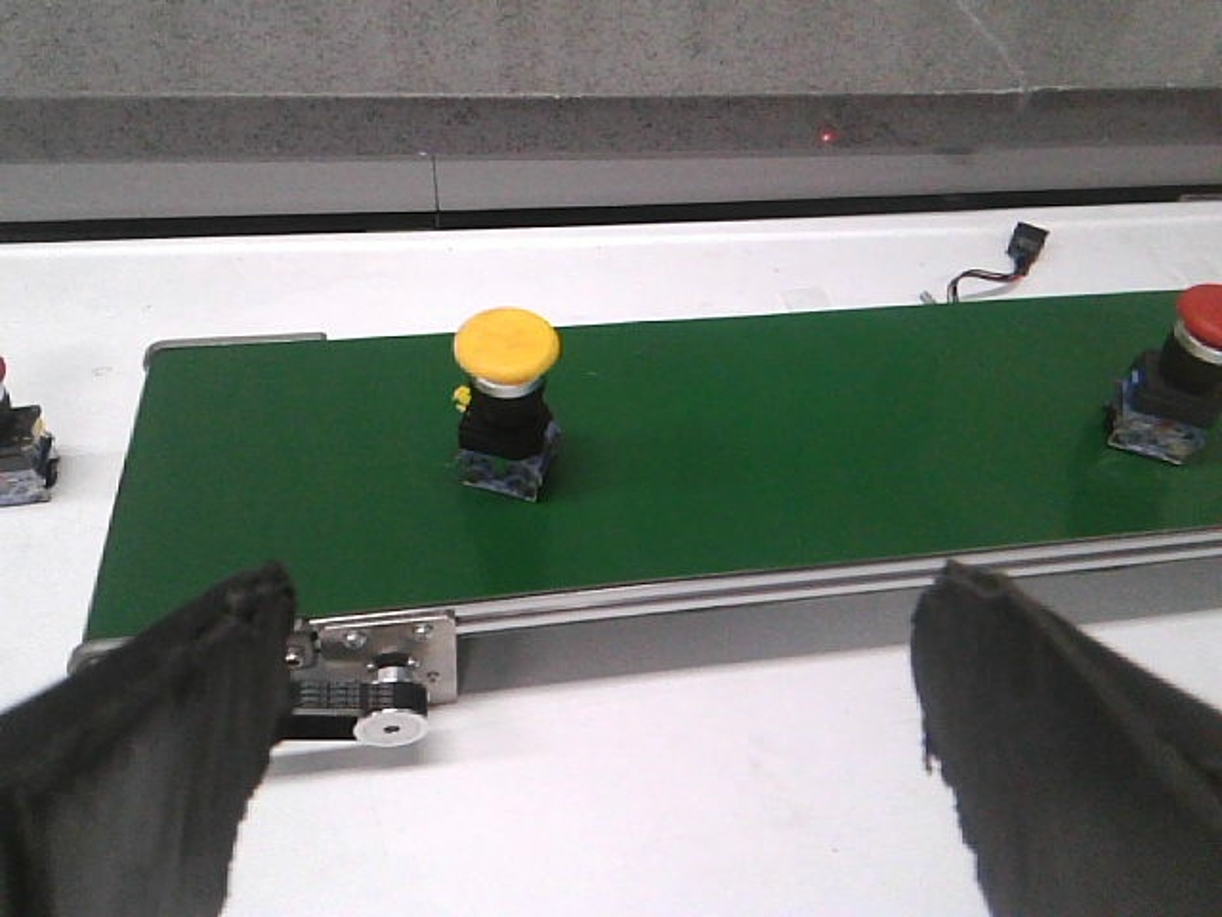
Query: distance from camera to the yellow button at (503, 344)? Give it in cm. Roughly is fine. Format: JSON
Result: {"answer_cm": 34}
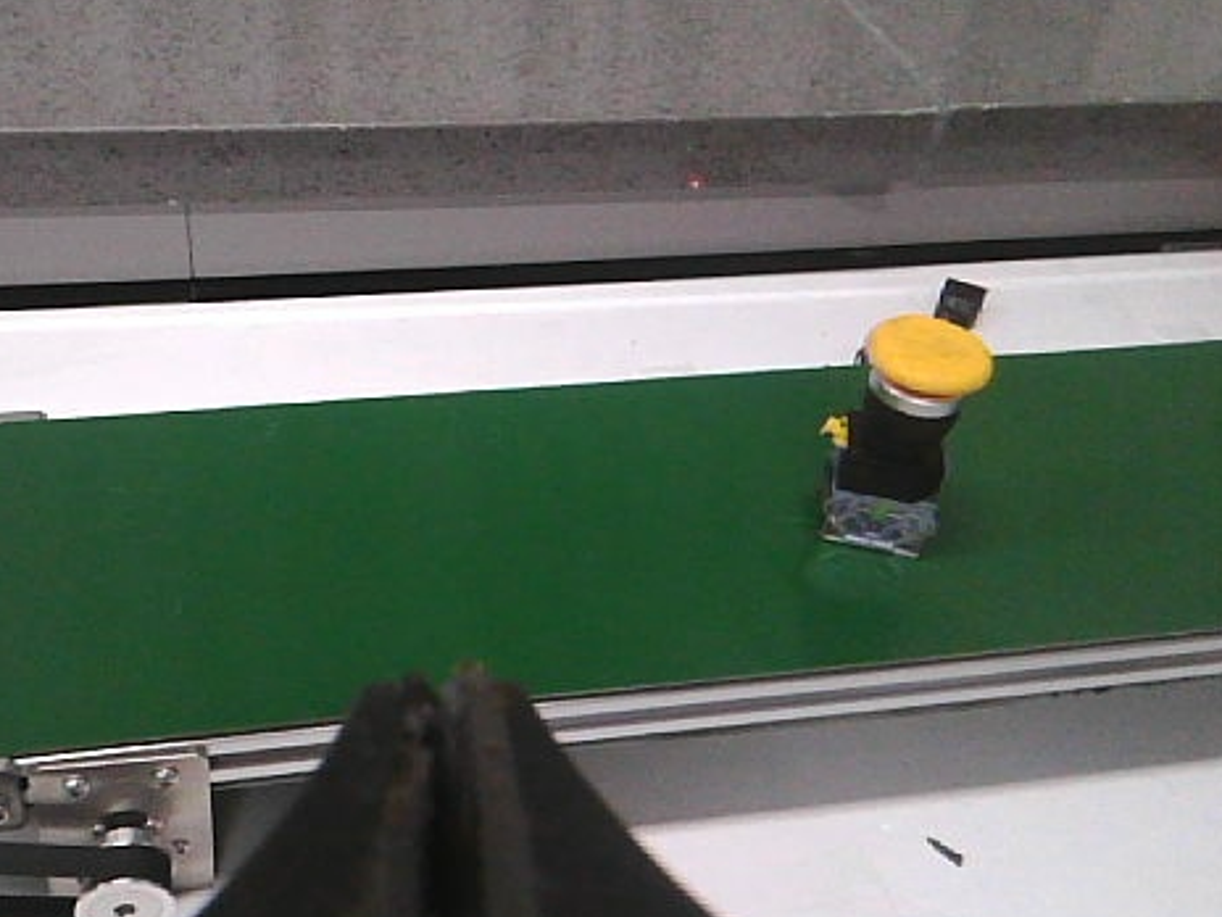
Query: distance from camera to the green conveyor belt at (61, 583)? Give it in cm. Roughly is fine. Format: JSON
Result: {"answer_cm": 41}
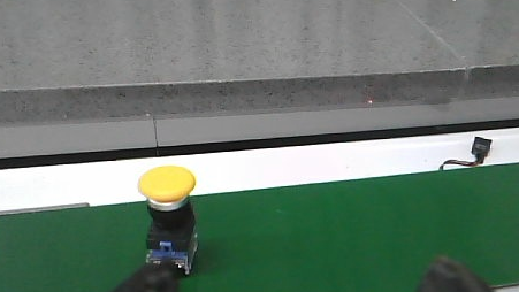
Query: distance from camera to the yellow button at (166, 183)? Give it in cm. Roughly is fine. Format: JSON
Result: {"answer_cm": 38}
